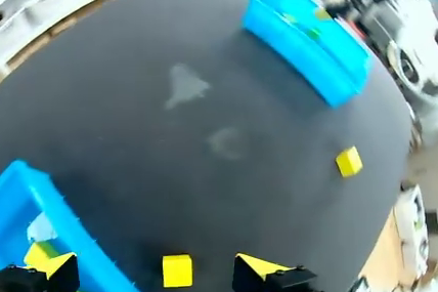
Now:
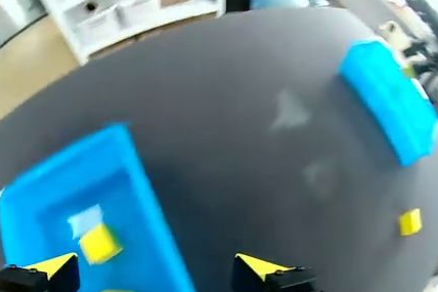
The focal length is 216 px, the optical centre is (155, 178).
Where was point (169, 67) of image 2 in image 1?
[62, 73]
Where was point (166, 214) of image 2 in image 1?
[85, 217]
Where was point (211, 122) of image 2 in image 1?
[106, 119]
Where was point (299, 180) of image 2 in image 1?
[204, 152]
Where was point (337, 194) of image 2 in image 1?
[251, 154]
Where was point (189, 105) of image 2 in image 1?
[84, 107]
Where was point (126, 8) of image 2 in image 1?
[34, 6]
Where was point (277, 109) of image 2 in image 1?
[171, 85]
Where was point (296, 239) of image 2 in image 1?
[213, 209]
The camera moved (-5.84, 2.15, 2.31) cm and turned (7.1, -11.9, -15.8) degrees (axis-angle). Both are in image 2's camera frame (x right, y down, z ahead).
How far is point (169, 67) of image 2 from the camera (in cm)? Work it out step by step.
Match in image 1: (62, 73)
Lens distortion: too large to triangulate
Depth ≈ 30.1 cm
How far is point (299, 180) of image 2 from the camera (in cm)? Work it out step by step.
Match in image 1: (204, 152)
Lens distortion: too large to triangulate
Depth ≈ 21.7 cm
